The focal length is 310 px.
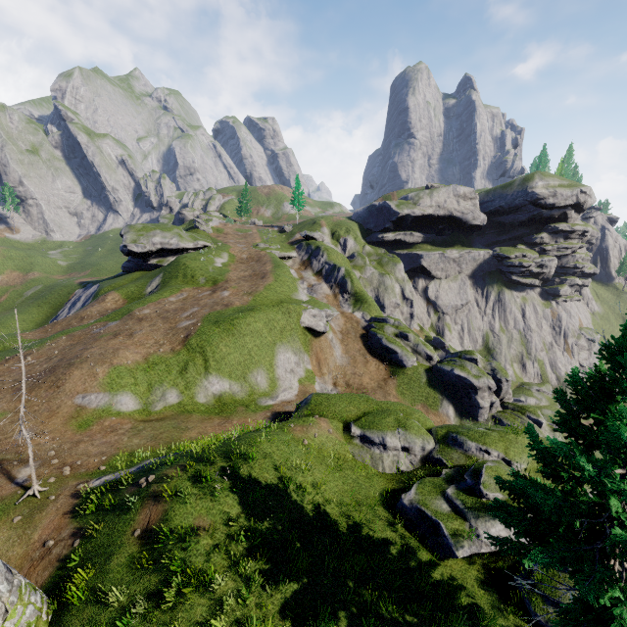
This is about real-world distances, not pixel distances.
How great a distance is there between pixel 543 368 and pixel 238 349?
203 ft

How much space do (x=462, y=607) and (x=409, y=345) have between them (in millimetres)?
26170

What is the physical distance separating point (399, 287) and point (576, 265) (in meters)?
41.6

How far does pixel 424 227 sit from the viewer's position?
6706 centimetres

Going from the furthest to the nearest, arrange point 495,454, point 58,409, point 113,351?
point 113,351, point 58,409, point 495,454

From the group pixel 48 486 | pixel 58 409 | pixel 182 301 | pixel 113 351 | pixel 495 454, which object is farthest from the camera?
pixel 182 301

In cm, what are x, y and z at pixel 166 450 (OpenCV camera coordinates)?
(-901, 835, 1916)

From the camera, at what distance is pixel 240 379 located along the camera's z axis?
1081 inches

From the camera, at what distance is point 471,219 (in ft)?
210

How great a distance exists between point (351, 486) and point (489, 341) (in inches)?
2258

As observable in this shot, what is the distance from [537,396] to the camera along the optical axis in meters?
56.5

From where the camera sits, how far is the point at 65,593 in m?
11.1

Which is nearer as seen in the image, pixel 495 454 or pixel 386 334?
pixel 495 454

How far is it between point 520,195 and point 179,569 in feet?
254

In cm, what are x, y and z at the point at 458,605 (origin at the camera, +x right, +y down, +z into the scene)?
(537, 1079, 1157)

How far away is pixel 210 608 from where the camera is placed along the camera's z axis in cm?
995

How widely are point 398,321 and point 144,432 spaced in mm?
28480

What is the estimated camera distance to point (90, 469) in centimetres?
1691

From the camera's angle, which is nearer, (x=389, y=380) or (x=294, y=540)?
(x=294, y=540)

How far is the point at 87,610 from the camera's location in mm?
10258

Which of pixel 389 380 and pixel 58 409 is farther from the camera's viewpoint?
pixel 389 380

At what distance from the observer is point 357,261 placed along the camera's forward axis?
59.0 metres

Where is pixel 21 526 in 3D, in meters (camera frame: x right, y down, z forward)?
(-12.61, 9.19, 13.52)
